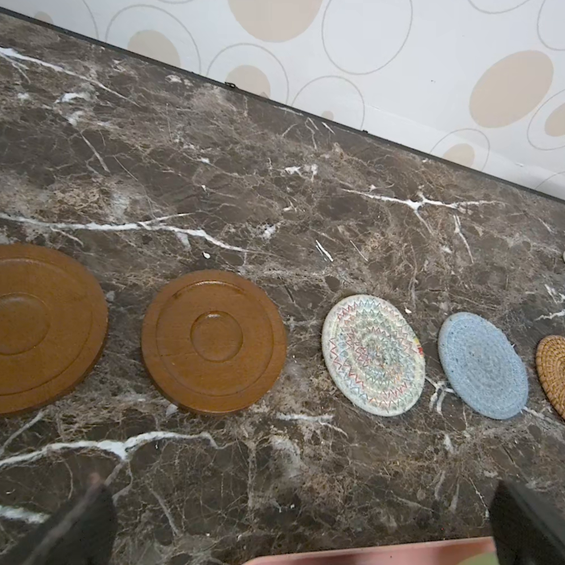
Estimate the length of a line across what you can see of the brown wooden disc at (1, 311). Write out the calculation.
True size ≈ 10.7 cm
Opposite edges: (1, 245), (1, 414)
Apparent size = 414 − 245 = 169 px
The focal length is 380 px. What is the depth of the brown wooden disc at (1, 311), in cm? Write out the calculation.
Depth = focal length × true size / apparent size = 380 × 10.7 / 169 = 24.1 cm
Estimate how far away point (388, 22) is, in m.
0.44
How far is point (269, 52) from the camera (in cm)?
45.6
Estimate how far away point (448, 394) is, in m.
0.36
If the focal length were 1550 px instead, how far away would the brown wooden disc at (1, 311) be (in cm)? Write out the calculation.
Depth = focal length × true size / apparent size = 1550 × 10.7 / 169 = 98.1 cm
